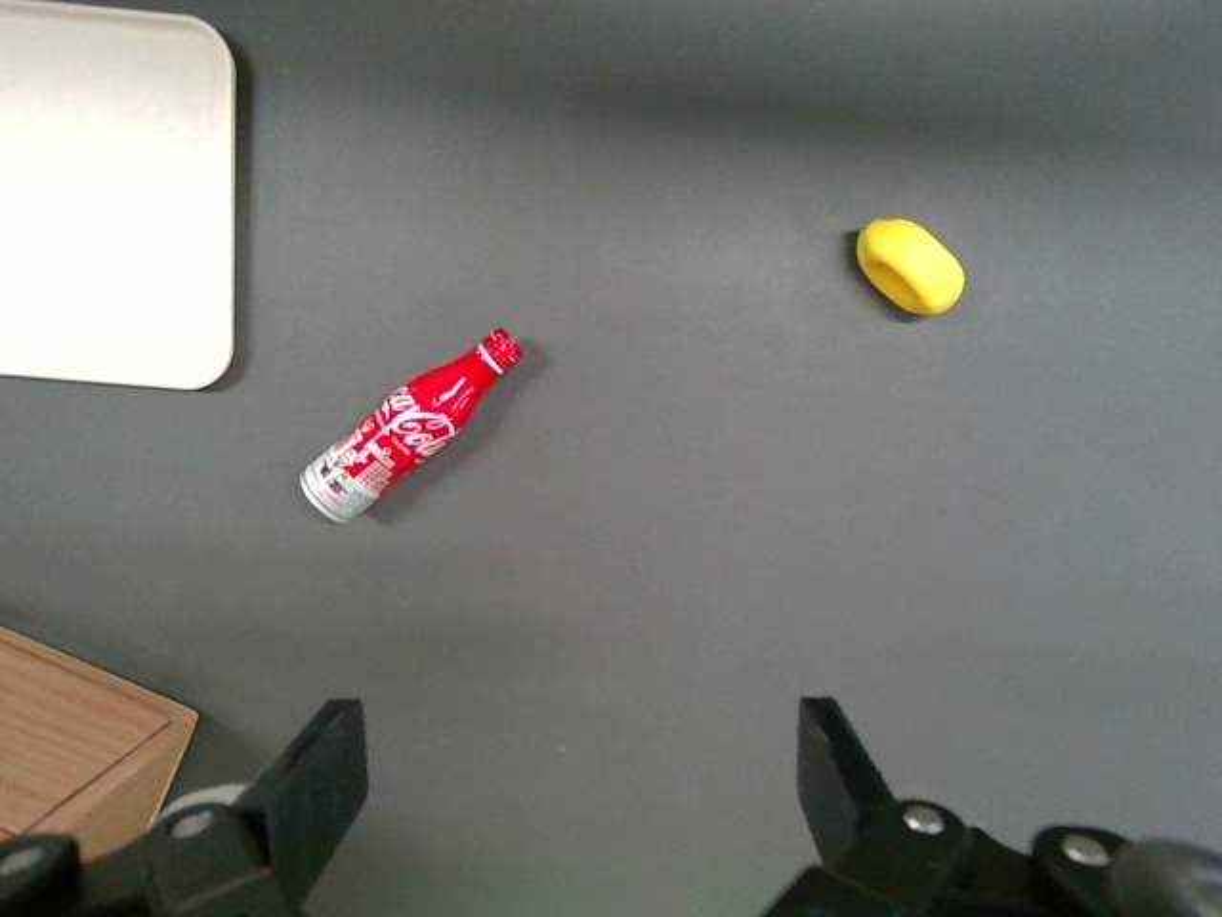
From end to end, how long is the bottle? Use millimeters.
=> 194 millimetres
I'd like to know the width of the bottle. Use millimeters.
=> 53 millimetres
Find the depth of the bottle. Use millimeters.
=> 528 millimetres
